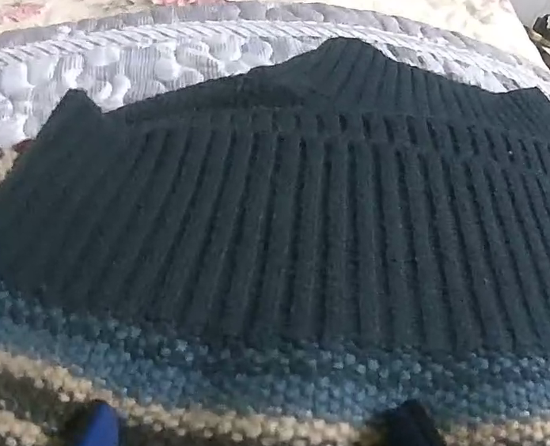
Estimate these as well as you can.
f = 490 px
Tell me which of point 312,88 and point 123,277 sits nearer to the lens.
point 123,277
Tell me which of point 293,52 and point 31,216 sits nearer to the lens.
point 31,216
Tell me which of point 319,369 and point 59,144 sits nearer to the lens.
point 319,369
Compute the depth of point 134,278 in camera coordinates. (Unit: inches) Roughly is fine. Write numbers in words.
five inches
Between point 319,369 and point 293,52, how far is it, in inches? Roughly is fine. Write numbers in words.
seven inches
